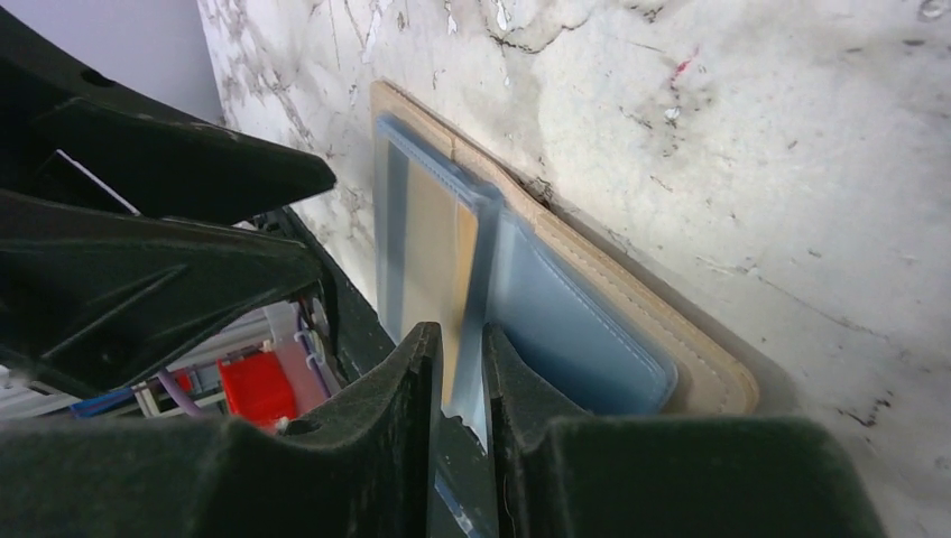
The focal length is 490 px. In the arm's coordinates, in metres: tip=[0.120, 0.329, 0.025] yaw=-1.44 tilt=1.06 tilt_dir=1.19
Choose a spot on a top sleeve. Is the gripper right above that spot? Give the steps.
Top sleeve: at (431, 252)
Spot straight below the gripper: (466, 331)
Gap right in the image ≈ -0.023 m
Gap up in the image ≈ 0.018 m
Image right, in the arm's axes = (cos(yaw), sin(yaw)) = (cos(-1.44), sin(-1.44)) = (0.130, -0.991)
Image up, in the arm's axes = (-sin(yaw), cos(yaw)) = (0.991, 0.130)
Move = gap right · image right + gap up · image up = -0.023 · (0.130, -0.991) + 0.018 · (0.991, 0.130) = (0.015, 0.025) m
Goal = tip + move = (0.120, 0.329) + (0.015, 0.025) = (0.135, 0.354) m
Distance to move = √(0.015² + 0.025²) = 0.029 m
Lined up (within 0.02 m)? 0.029 ≥ 0.02, so no
